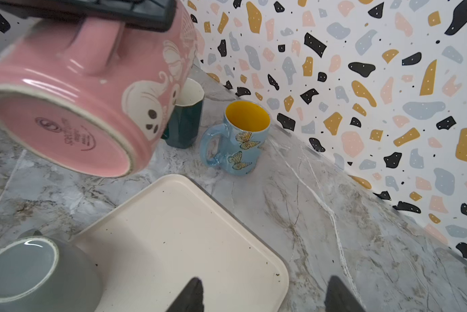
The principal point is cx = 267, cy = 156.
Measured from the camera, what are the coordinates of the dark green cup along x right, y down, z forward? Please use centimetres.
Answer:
(-15.5, -4.4, 42.1)
